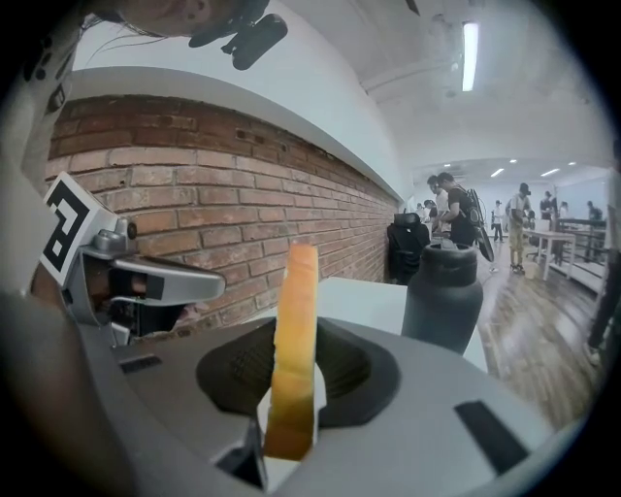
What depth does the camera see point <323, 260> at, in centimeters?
approx. 71.8 centimeters

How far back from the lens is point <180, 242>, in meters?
approx. 0.296 meters

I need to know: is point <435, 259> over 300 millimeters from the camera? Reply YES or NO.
NO

